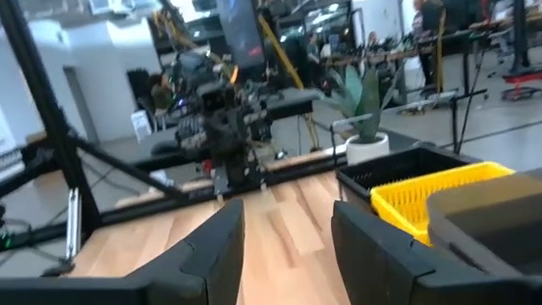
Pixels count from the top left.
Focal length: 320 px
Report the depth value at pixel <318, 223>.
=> About 0.573 m
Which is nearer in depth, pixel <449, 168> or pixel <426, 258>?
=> Pixel <426, 258>
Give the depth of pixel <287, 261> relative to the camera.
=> About 0.485 m
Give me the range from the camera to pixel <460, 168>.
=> About 0.421 m
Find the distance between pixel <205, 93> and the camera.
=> About 0.596 m
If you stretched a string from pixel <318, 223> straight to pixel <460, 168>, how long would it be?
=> About 0.247 m
